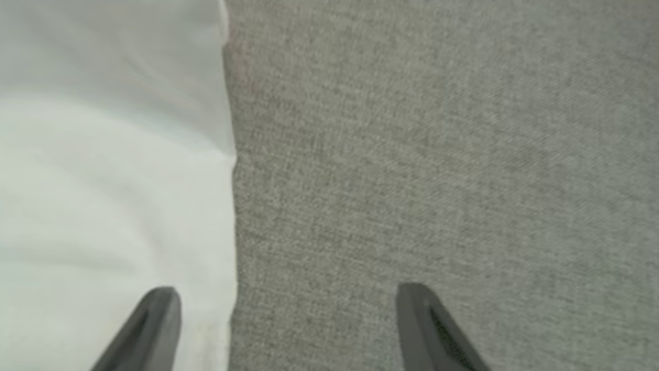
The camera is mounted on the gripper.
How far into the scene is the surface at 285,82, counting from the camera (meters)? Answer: 0.144 meters
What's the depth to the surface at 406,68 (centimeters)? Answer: 15.5 centimeters
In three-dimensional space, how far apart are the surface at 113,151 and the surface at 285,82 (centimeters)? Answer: 4.8 centimeters
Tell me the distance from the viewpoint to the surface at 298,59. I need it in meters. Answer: 0.148 meters
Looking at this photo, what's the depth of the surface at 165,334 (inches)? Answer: 3.6 inches
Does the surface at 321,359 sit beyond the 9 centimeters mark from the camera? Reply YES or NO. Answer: YES
